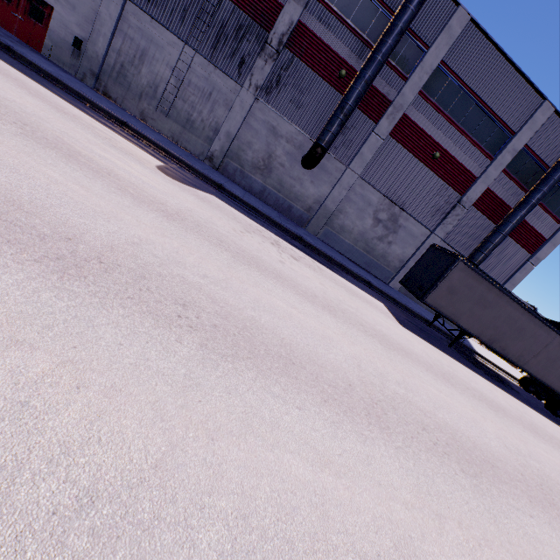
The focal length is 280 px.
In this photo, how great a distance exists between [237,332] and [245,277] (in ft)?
7.36

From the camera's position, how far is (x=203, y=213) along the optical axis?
890 centimetres

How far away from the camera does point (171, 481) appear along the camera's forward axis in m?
2.12

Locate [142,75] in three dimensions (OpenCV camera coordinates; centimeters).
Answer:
(-795, -1179, 1616)

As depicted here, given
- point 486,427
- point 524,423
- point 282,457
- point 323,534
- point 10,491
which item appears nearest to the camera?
point 10,491

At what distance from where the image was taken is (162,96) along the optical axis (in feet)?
53.6

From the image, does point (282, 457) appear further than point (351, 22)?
No

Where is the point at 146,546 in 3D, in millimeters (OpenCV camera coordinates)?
(-832, 1662, 1746)

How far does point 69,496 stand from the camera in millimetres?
1729

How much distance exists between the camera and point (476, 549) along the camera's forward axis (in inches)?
136

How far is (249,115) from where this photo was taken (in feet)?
56.4

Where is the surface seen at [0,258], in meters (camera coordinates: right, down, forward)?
(-2.90, -0.22, 2.90)

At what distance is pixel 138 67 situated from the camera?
52.5 ft

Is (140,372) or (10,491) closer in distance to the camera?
(10,491)

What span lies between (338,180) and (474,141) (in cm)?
922

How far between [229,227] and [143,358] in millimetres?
6954

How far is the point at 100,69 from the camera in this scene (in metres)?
15.8

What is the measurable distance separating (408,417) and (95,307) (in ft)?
18.1

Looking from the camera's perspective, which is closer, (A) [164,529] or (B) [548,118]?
(A) [164,529]

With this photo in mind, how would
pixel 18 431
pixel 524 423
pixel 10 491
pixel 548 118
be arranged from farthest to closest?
pixel 548 118
pixel 524 423
pixel 18 431
pixel 10 491

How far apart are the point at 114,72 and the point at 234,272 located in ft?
57.1

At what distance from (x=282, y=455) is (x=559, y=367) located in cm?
2068

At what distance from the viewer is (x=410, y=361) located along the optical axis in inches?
340
